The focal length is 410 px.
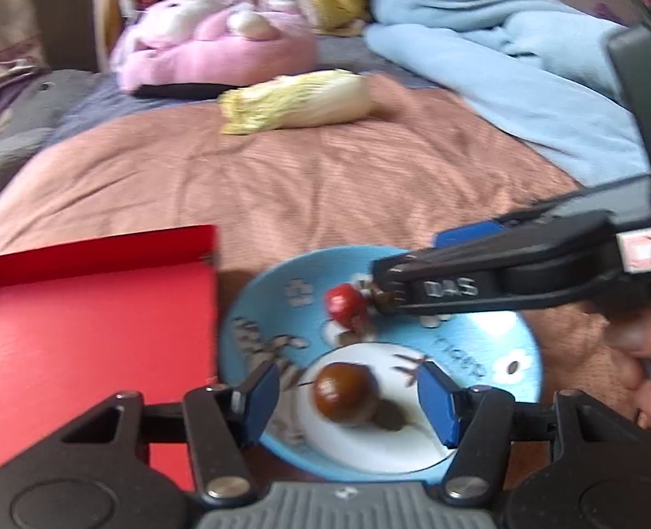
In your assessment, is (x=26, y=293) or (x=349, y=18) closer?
(x=26, y=293)

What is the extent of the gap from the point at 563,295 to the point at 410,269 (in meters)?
0.063

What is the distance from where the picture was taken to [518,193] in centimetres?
43.3

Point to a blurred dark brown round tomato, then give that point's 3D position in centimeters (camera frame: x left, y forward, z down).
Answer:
[345,393], at (-1.0, 21.1, 6.9)

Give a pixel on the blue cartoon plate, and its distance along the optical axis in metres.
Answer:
[518, 373], 0.237 metres

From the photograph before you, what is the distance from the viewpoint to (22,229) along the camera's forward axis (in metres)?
0.350

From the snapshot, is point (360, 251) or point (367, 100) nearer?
point (360, 251)

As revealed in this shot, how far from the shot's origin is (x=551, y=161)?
0.491 meters

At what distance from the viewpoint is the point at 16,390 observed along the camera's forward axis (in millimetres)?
216

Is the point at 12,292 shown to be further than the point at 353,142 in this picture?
No

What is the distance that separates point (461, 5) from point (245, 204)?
69.8 centimetres

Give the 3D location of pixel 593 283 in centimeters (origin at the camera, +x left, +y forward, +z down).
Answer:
(-7.9, 10.1, 0.5)

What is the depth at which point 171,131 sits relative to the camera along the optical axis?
52.6 centimetres

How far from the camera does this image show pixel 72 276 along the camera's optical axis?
304 millimetres

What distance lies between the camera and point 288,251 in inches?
13.58

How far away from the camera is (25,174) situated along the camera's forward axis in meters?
0.466

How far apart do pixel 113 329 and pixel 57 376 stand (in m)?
0.056

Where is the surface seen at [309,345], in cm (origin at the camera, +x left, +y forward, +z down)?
(1.1, 27.7, 5.5)

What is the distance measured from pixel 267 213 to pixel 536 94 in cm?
41.9
